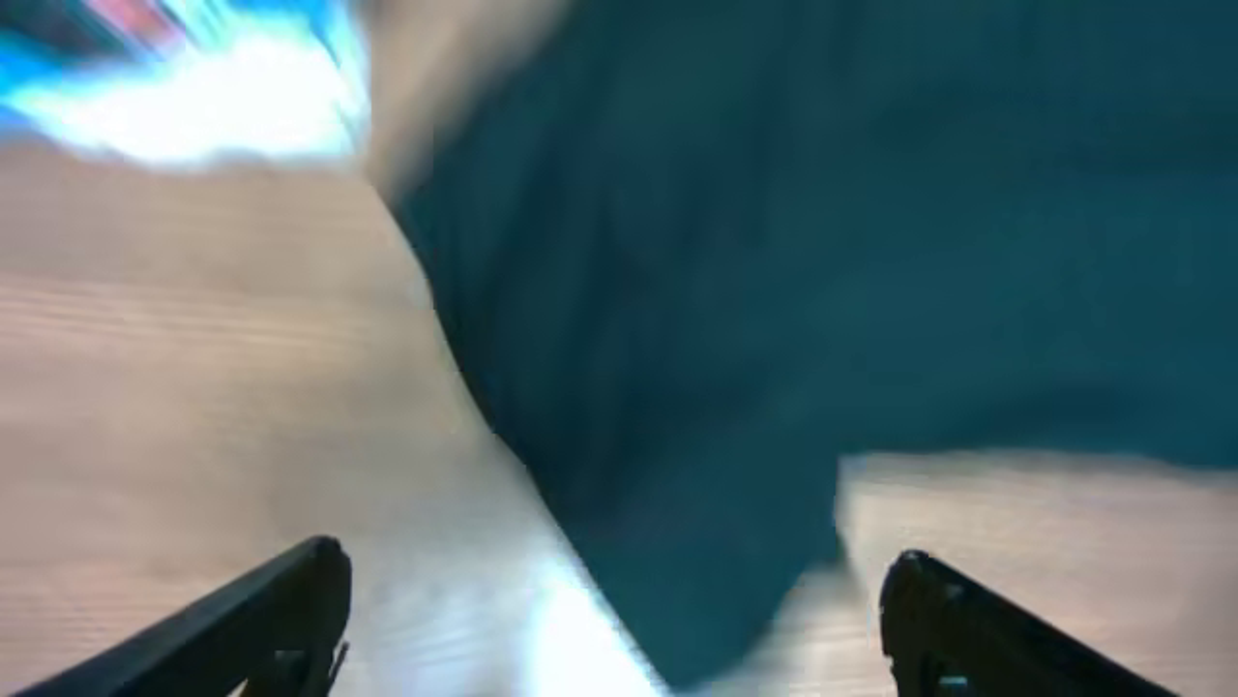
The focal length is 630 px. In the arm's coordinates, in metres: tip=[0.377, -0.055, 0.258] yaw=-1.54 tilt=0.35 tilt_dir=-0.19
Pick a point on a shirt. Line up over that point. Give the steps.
Shirt: pixel (813, 291)
Going straight down, the gripper lands at: (581, 355)
Gap right in the image ~ 0.134 m
Gap up in the image ~ 0.038 m
Image right, in the arm's axes = (cos(yaw), sin(yaw)) = (cos(-1.54), sin(-1.54)) = (0.031, -1.000)
Image up, in the arm's axes = (-sin(yaw), cos(yaw)) = (1.000, 0.031)
Move = gap right * image right + gap up * image up = 0.134 * (0.031, -1.000) + 0.038 * (1.000, 0.031) = (0.042, -0.133) m
Target = tip + move = (0.377, -0.055) + (0.042, -0.133) = (0.419, -0.188) m
Length of the move = sqrt(0.042**2 + (-0.133)**2) = 0.139 m
Already lined up (within 0.02 m)? 0.139 >= 0.02, so no
